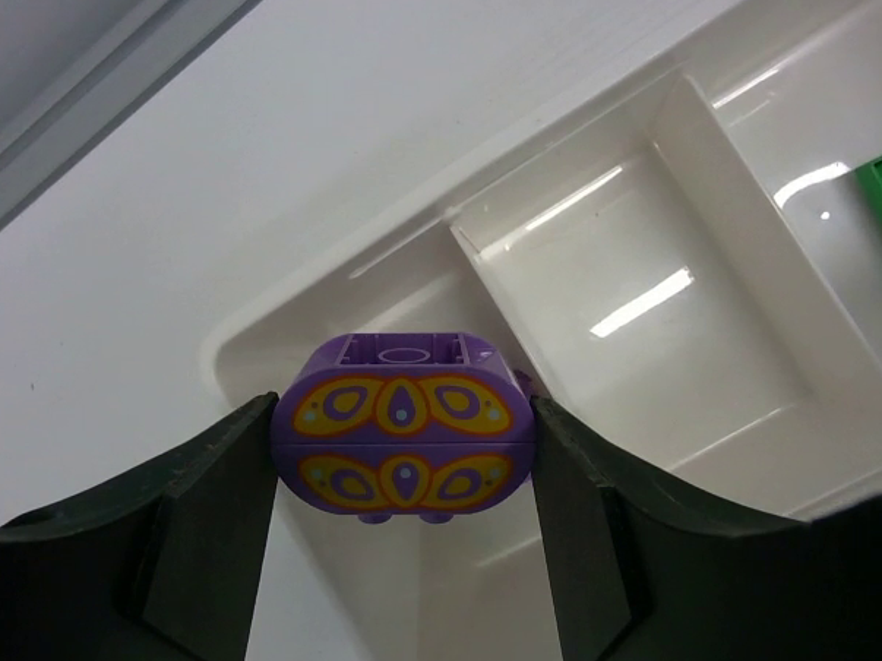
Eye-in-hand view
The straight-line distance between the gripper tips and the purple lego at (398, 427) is 27 mm.
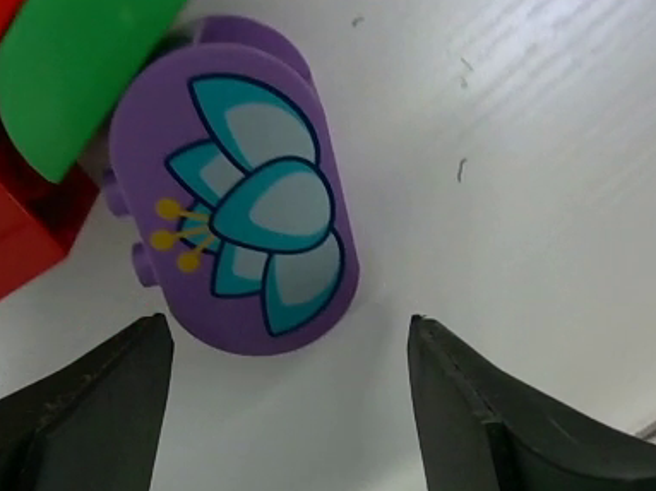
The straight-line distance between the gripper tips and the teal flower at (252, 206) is 38 mm.
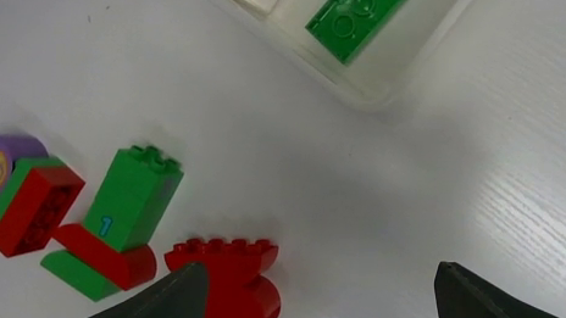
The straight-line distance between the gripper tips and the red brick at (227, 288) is 148 mm.
